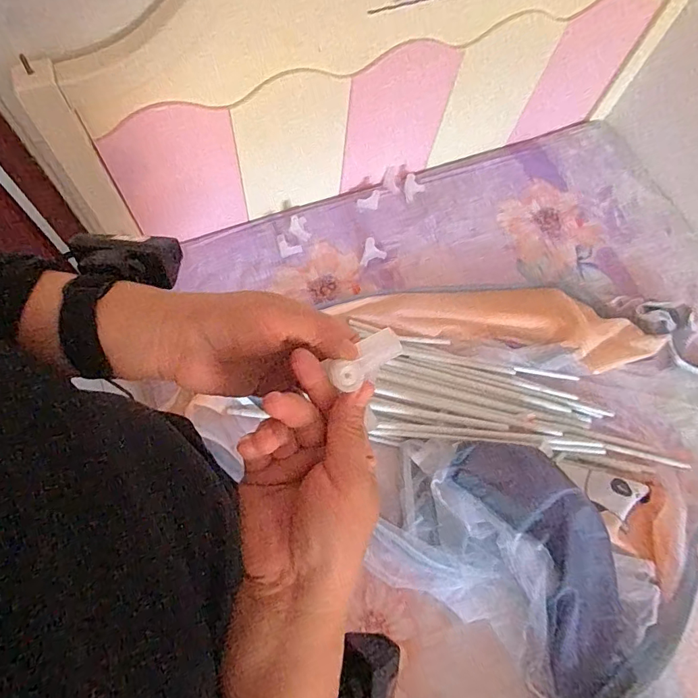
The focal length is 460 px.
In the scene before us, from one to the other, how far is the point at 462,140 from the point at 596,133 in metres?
0.409

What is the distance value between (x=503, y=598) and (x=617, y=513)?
260 mm

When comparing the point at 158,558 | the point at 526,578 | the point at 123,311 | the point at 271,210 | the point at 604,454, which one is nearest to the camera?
the point at 123,311

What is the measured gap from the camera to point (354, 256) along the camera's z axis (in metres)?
1.091

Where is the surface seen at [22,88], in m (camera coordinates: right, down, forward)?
(-0.480, -0.384, 0.623)

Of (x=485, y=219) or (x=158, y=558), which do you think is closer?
(x=158, y=558)

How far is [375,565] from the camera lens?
847mm

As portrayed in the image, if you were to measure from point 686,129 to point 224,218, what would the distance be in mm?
1170

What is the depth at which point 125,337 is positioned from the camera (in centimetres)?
26.3

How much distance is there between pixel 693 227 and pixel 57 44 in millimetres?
1473

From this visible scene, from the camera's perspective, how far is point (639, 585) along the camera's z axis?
2.721ft

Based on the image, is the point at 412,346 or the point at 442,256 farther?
the point at 442,256

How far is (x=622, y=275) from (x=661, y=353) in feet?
0.669

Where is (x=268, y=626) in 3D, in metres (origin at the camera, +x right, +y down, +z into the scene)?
(-0.043, 0.143, 0.241)

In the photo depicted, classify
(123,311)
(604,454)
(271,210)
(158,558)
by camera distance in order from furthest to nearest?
(271,210) → (604,454) → (158,558) → (123,311)

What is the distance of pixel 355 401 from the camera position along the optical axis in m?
0.262

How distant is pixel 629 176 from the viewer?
1.278m

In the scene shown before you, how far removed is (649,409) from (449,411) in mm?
419

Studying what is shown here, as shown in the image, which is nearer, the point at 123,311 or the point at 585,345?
the point at 123,311

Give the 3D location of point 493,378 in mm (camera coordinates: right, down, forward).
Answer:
(297, 58, 992)

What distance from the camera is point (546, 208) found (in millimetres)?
1196

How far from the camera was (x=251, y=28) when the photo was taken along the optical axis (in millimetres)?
686

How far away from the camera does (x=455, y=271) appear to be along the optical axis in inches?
42.86
